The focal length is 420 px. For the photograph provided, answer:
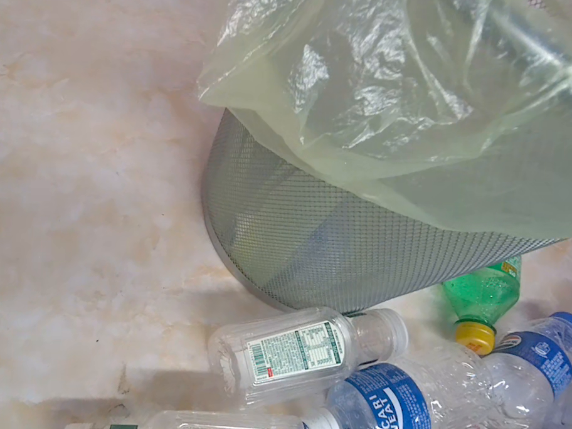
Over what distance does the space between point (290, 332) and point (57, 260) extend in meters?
0.195

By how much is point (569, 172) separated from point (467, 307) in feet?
1.002

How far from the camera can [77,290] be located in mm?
311

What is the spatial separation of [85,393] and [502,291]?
0.378 metres

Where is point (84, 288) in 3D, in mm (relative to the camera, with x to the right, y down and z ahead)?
(-164, 56, 314)

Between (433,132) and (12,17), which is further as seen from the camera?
(12,17)

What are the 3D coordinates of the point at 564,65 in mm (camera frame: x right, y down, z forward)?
(74, -38, 138)

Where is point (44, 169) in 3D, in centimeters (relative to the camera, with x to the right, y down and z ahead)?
(-21.4, -3.9, 34.0)

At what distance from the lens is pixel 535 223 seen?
187 mm

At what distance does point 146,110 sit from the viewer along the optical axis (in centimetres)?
41.1

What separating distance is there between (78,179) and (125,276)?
9.5 centimetres

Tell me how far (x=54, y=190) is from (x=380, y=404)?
1.006ft

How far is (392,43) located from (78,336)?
0.927 ft

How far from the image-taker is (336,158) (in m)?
0.161

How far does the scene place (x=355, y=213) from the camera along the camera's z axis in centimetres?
24.4

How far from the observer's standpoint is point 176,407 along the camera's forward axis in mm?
309

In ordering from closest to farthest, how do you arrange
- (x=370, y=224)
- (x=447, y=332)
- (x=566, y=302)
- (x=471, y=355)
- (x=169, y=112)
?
(x=370, y=224) < (x=471, y=355) < (x=169, y=112) < (x=447, y=332) < (x=566, y=302)

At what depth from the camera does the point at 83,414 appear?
0.911 ft

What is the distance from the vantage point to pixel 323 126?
6.04 inches

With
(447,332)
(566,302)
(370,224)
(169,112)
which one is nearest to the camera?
(370,224)

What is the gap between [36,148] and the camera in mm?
344

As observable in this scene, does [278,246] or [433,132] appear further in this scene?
[278,246]
